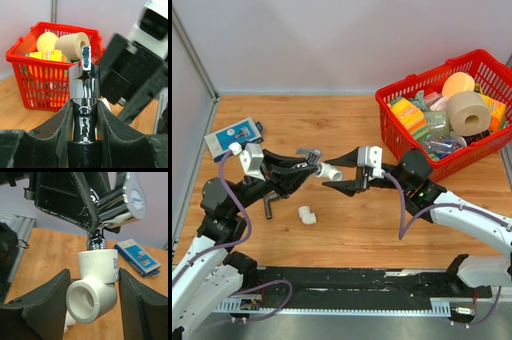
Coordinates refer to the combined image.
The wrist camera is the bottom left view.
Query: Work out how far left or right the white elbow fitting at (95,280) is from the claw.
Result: 0.8cm right
